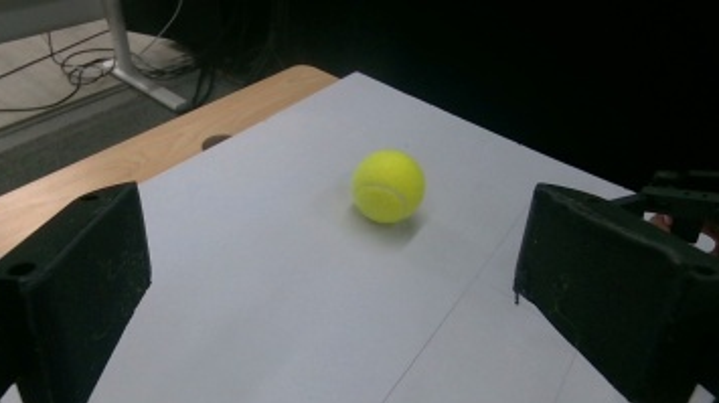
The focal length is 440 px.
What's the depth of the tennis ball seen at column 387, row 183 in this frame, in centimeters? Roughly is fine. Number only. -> 38
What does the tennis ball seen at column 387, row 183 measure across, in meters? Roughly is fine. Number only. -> 0.06
